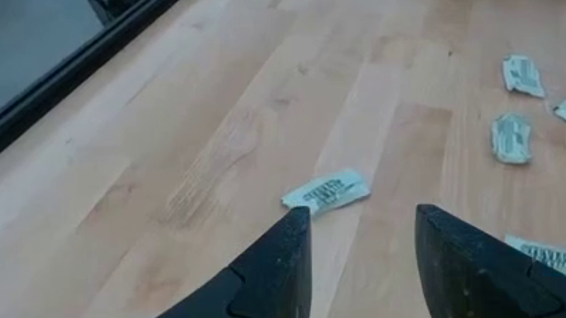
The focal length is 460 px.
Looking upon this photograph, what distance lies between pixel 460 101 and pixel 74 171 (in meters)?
0.333

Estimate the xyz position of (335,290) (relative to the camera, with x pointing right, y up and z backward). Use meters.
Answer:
(0.033, -0.081, -0.286)

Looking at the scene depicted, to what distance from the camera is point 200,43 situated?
503 mm

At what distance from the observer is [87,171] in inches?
14.80

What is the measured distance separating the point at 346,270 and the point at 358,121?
0.147 metres

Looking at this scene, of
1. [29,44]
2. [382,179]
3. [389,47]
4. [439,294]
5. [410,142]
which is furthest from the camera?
[29,44]

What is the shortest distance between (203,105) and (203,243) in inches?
5.94

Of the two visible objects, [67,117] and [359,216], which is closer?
[359,216]

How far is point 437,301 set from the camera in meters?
0.090

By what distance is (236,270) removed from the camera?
2.94 inches

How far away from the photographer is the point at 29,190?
365 mm

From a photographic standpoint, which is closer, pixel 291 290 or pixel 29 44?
pixel 291 290

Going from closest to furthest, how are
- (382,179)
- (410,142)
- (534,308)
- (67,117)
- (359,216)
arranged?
(534,308), (359,216), (382,179), (410,142), (67,117)

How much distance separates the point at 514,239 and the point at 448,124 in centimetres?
12.0

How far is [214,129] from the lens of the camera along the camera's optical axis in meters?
0.400

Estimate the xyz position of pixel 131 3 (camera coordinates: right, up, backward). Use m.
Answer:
(-0.564, 0.581, -1.734)

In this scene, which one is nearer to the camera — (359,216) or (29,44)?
(359,216)

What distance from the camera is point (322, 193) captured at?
337 mm

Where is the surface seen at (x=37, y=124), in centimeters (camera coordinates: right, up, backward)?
(-21.7, 3.1, -42.2)

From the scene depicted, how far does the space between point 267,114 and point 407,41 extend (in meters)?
0.184

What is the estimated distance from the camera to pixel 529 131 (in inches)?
14.57

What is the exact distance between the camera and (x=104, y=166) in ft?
1.241

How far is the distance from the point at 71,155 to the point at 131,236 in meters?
0.108
